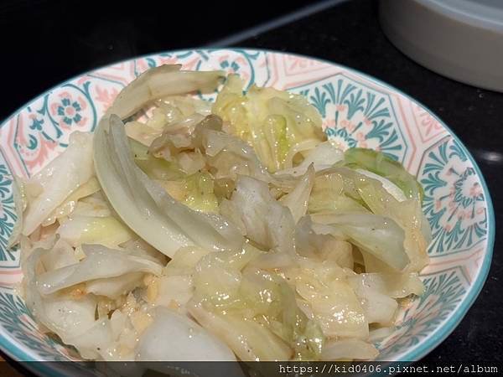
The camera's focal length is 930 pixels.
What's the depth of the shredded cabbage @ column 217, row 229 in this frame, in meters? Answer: 0.347 meters.
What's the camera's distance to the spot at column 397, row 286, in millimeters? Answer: 350 millimeters.
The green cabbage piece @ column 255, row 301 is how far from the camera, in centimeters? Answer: 33.0 centimeters.
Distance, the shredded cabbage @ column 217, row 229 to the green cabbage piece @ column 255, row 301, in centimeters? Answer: 3.3 centimeters.
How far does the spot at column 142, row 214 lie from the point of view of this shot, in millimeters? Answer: 356 millimeters.
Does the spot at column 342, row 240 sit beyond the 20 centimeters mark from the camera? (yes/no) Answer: Yes.
